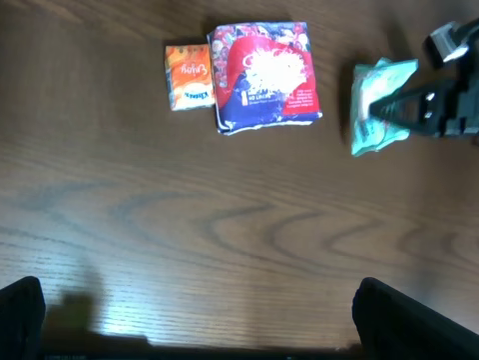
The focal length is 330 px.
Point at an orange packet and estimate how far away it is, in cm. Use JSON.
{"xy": [188, 60], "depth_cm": 38.9}
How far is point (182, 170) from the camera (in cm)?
42.4
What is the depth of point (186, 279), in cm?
42.7
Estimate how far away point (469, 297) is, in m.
0.55
